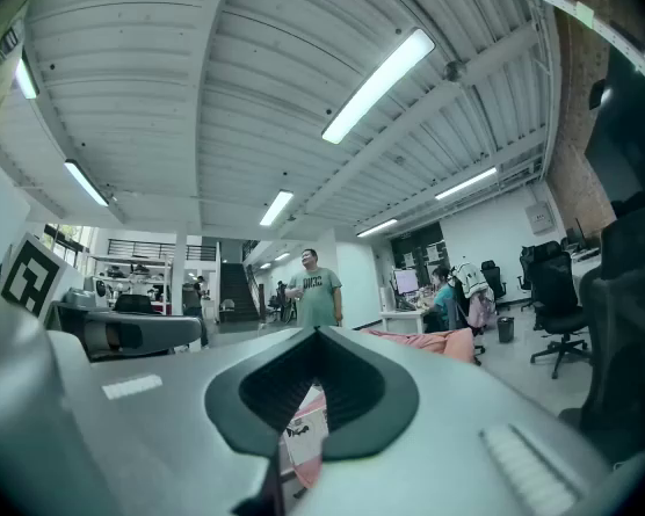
### What is the depth value of the point at column 420, row 179?
2.80 metres.

### What is the depth value of the point at column 362, row 180?
2.76 metres.

### What is the depth value of the point at column 197, row 183?
2.09 metres.

### What is the depth value of the point at column 173, row 219?
3.16 metres.

### What is the depth value of the point at column 230, row 195?
2.68 metres.

### What is the depth value of the point at column 425, row 95?
1.23 metres.

### Checking: how far is the point at column 261, row 144 from my camera right now?
1.78 metres or so.

